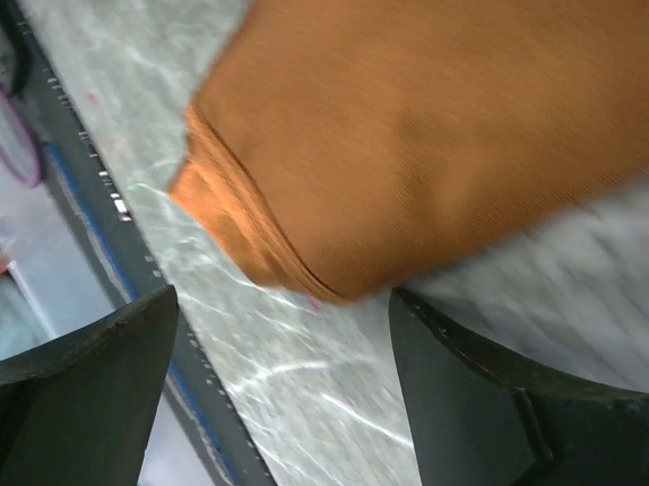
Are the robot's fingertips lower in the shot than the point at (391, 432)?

no

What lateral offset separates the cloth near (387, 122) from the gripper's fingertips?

26 mm to the right

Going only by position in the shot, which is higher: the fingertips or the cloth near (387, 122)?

the cloth near (387, 122)

